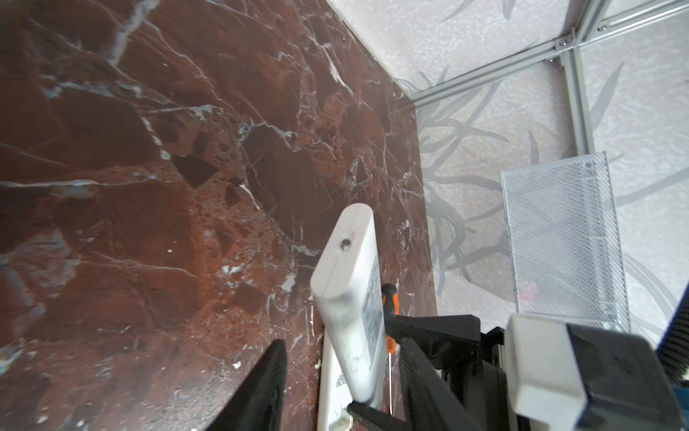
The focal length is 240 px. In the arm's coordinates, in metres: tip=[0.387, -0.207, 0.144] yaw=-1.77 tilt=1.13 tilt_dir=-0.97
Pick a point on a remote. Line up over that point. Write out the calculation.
Remote: pixel (350, 298)
Spot straight below the gripper: (179, 322)
Gap right in the picture ≈ -0.002 m
Gap up in the picture ≈ 0.020 m
Picture right, in the arm's axes = (cos(yaw), sin(yaw)) = (cos(-1.77), sin(-1.77)) = (-0.198, -0.980)
Picture up, in the arm's axes = (-sin(yaw), cos(yaw)) = (0.980, -0.198)
Move = gap right × picture right + gap up × picture up = -0.002 × (-0.198, -0.980) + 0.020 × (0.980, -0.198) = (0.020, -0.002) m
New position = tip + move = (0.387, -0.207) + (0.020, -0.002) = (0.407, -0.209) m
Distance to move = √(0.020² + (-0.002)²) = 0.02010 m
Lined up already (within 0.02 m)? 0.02010 ≥ 0.02, so no
